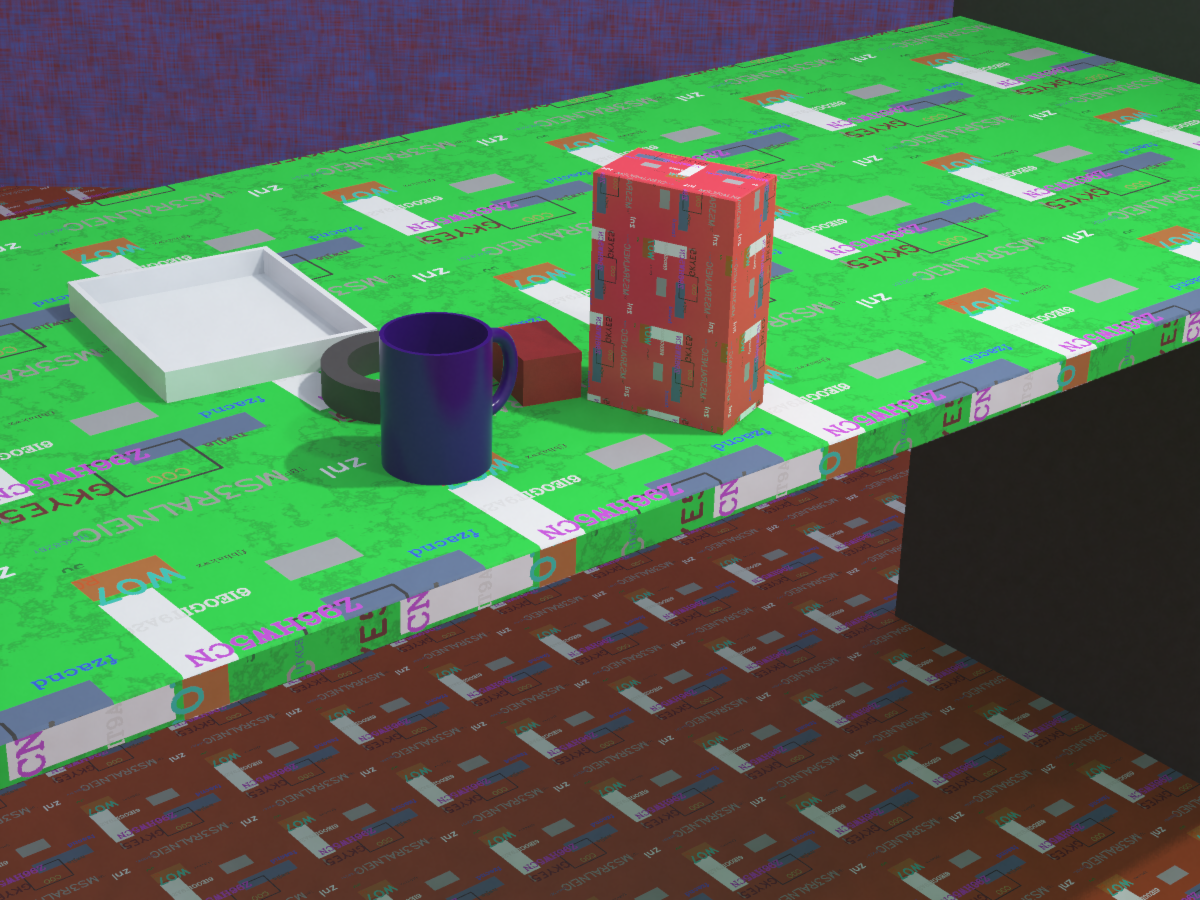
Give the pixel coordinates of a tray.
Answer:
[214,321]

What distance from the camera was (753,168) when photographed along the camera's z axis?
6.626 ft

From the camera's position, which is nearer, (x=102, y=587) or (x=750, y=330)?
(x=102, y=587)

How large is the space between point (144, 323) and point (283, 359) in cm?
14.5

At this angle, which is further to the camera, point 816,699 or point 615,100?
point 816,699

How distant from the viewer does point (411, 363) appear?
4.553 feet

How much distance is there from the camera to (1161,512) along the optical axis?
2496mm

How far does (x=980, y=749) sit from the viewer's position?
8.567ft

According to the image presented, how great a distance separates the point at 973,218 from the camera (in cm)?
191.2

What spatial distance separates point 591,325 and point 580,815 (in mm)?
1070

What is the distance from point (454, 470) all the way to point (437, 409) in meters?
0.045

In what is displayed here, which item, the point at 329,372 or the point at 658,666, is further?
the point at 658,666

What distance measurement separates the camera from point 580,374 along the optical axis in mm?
1545

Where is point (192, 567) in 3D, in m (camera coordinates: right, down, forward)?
(-0.243, 0.070, 1.317)

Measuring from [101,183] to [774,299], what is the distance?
112.66 inches

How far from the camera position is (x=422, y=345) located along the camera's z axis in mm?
1453

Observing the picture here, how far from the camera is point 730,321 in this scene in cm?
146.7

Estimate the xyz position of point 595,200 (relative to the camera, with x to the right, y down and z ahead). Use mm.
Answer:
(-3, -168, 1482)

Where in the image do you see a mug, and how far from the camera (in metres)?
(440, 396), 1.395 metres
